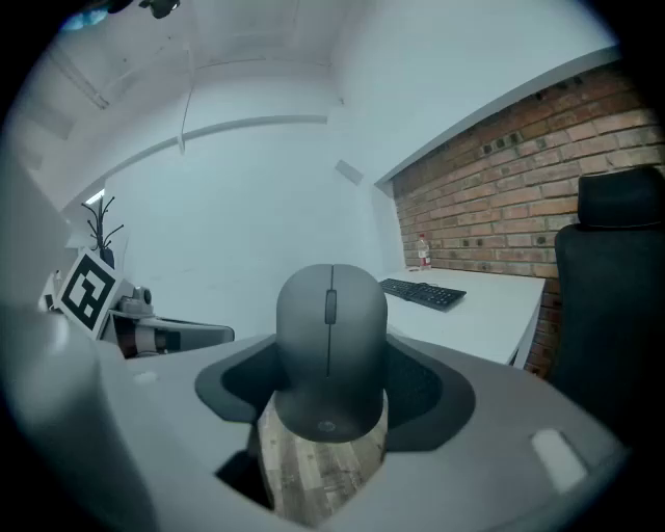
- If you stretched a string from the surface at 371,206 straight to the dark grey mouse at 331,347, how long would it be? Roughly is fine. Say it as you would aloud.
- one hundred fourteen centimetres
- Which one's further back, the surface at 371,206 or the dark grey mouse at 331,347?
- the surface at 371,206
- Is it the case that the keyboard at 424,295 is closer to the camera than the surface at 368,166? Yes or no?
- yes
